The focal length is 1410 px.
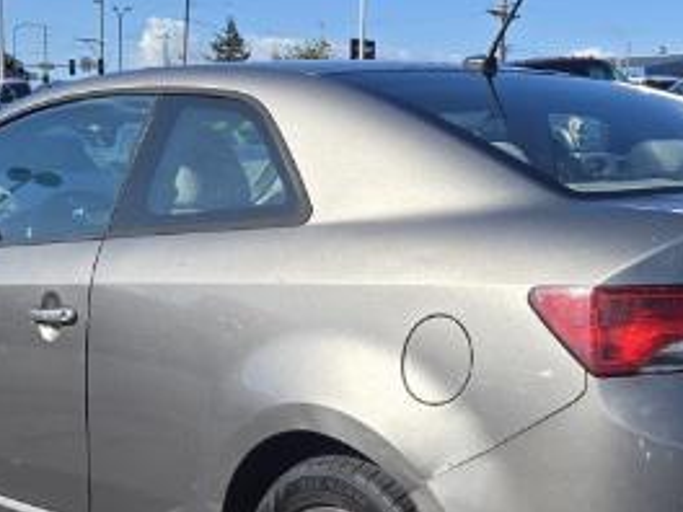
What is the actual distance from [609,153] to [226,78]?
40.5 inches

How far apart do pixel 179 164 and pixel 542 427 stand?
149 centimetres

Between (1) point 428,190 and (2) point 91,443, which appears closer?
(1) point 428,190

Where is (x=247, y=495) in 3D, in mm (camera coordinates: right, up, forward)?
(-226, -575, 3390)

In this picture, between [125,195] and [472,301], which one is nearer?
[472,301]

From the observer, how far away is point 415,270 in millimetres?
2976

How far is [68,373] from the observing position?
3828 millimetres

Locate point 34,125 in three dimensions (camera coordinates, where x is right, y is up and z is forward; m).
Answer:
(-0.93, 0.39, 4.42)

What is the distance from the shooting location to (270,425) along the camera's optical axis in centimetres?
319

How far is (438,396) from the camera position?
2832 mm

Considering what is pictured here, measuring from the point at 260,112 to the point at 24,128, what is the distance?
115 cm

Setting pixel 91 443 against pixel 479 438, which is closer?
pixel 479 438

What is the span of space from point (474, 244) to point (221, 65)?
4.24ft

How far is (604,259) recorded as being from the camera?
106 inches

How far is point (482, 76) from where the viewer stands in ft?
12.9

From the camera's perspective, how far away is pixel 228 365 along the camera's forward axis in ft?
10.9

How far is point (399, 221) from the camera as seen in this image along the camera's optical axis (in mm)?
3122

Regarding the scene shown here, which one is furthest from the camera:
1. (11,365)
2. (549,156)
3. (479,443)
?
(11,365)

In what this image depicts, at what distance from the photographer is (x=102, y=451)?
3749mm

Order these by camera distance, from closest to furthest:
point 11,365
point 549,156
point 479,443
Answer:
point 479,443
point 549,156
point 11,365

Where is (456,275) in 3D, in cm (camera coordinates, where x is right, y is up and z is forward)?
(24, -4, 289)

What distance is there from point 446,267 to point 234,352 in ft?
2.10

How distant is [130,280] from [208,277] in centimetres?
31
